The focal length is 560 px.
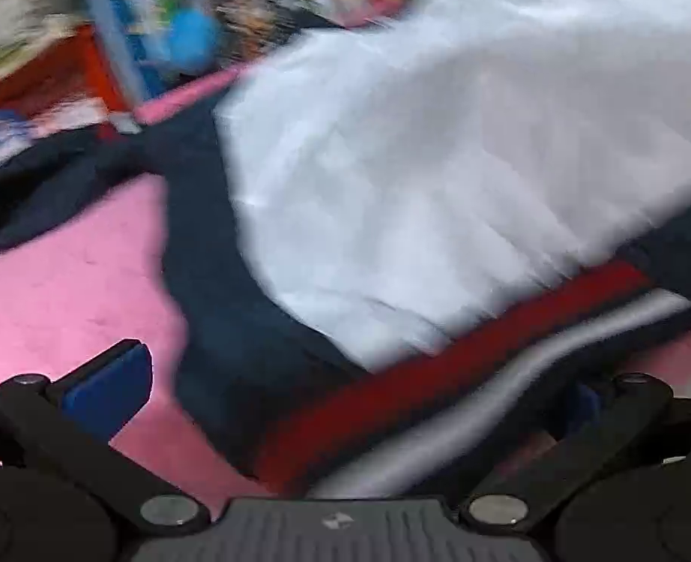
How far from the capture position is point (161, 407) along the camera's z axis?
7.41 inches

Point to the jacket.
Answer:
[488,144]

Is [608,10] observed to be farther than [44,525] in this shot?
Yes

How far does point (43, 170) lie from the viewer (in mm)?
448

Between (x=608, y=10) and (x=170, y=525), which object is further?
(x=608, y=10)

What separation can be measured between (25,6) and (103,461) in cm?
61.8

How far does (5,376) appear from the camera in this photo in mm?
240

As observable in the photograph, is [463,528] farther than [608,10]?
No

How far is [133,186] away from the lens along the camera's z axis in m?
0.40

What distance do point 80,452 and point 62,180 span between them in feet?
1.43

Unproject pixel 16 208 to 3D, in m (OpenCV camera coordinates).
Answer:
(-0.290, -0.056, 0.431)

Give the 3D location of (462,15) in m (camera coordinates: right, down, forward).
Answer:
(0.105, -0.230, 0.445)

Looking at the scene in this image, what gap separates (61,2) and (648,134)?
25.42 inches

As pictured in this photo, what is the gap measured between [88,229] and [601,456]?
1.195ft

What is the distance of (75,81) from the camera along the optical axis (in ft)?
1.94

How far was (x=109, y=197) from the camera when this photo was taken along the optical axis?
399 mm

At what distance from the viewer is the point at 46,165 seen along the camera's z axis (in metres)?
0.45

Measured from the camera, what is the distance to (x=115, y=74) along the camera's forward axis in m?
0.61
